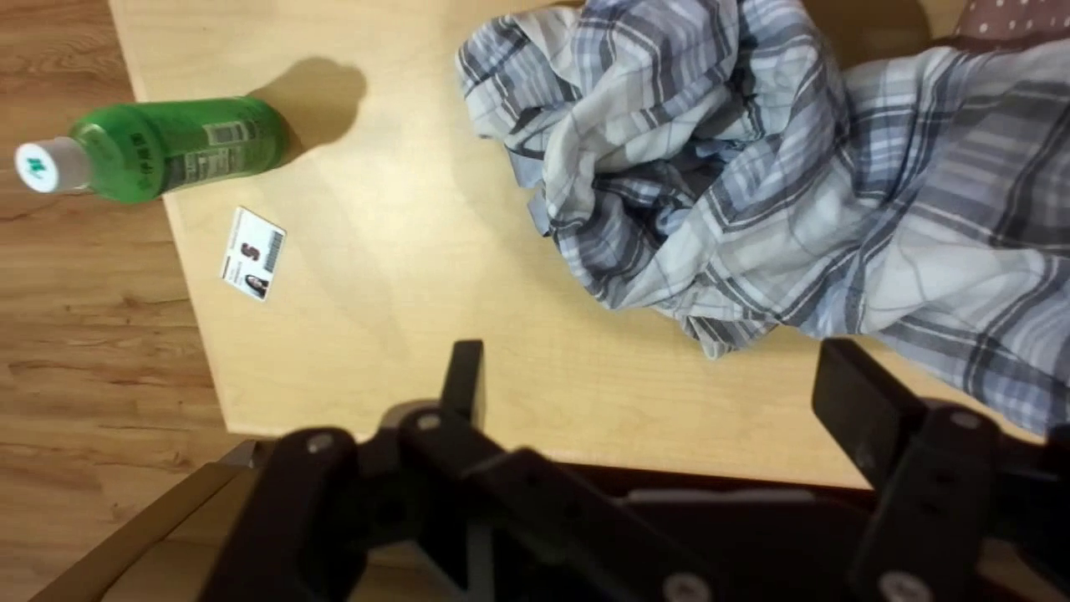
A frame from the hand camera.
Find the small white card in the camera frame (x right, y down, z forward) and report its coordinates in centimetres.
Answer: (-28.4, -4.9, 61.0)
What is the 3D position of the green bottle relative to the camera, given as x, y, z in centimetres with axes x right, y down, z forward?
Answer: (-25.2, -11.7, 44.8)
